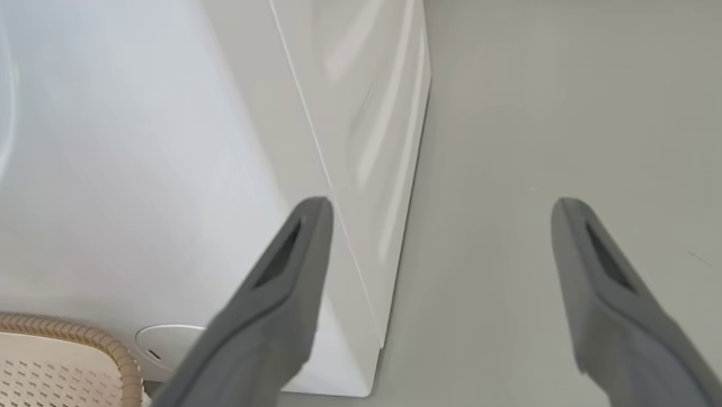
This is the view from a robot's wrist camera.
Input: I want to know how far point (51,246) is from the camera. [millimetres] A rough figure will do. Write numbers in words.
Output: three hundred forty-one millimetres
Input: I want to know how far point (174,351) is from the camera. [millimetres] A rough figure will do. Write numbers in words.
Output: four hundred twenty-five millimetres
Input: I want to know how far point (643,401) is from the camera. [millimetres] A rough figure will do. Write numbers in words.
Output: sixty-seven millimetres
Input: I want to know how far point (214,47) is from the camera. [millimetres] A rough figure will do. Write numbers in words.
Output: two hundred eleven millimetres
